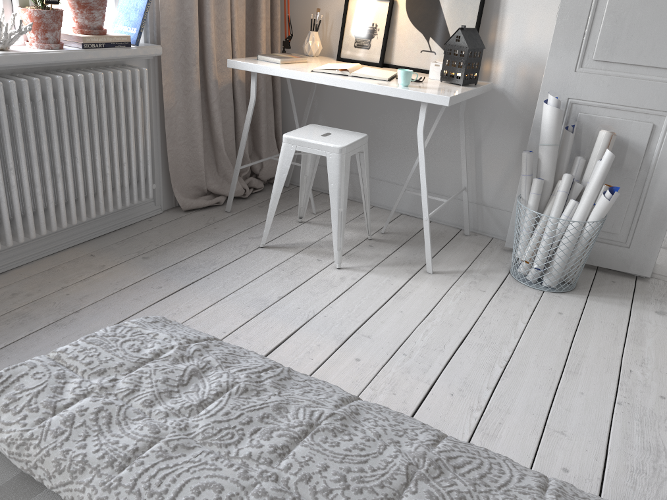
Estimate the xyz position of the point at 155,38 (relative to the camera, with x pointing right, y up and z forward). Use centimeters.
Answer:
(-81, 96, 265)

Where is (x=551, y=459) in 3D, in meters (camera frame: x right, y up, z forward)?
(0.60, -0.58, 1.61)

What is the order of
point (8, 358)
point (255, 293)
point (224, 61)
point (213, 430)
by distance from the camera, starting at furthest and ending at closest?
1. point (224, 61)
2. point (255, 293)
3. point (8, 358)
4. point (213, 430)

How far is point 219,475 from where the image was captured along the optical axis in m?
0.68

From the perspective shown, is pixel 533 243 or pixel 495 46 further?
pixel 495 46

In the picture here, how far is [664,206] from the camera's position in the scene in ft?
8.49

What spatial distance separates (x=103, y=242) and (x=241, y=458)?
2138mm

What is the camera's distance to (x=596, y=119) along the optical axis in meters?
2.55

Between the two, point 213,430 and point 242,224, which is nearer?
point 213,430

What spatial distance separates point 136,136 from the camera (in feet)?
8.50

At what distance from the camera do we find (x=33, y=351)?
184 cm

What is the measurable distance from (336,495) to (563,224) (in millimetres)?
2126

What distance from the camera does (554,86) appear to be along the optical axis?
2564 mm

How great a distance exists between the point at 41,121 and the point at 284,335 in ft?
3.90

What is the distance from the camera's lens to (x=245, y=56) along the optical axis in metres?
3.06

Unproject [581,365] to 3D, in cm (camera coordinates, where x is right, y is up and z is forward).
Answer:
(87, -40, 204)

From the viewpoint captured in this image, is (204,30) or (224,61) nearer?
(204,30)

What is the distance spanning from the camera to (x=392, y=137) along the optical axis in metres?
3.18

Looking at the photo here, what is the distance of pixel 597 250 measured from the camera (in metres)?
2.75

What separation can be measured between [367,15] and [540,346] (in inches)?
71.6

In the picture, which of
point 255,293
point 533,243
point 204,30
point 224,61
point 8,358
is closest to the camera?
point 8,358

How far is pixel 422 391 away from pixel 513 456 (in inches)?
13.2

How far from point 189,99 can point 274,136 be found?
64 cm
